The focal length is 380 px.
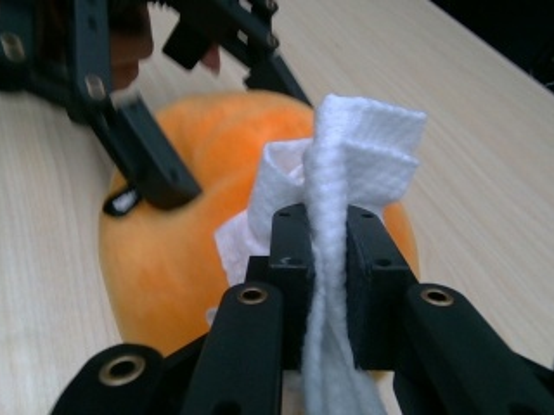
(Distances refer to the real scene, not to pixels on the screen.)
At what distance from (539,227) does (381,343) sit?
28.4cm

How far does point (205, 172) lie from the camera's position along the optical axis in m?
0.122

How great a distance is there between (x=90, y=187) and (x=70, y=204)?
16mm

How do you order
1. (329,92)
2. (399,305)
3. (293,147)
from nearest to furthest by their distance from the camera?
(399,305) → (293,147) → (329,92)

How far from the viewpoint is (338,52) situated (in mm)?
394

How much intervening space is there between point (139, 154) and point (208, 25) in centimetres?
9.9

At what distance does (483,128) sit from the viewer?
367 millimetres

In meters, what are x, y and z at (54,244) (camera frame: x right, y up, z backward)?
(-0.114, -0.019, -0.193)

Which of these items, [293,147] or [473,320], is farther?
[293,147]

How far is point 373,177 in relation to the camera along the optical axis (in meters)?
0.114

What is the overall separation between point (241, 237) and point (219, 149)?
3.7cm

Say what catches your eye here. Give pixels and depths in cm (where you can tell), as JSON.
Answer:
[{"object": "plush", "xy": [168, 260], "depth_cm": 11.7}, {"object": "folded white wipe", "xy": [350, 146]}]

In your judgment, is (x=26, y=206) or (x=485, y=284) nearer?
(x=26, y=206)

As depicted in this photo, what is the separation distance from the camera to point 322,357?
0.262ft

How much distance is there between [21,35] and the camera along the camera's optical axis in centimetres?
11.0

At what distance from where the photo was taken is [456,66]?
17.43 inches

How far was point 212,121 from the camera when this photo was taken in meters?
0.139

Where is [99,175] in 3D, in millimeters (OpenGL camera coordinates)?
(-106, 19, -227)
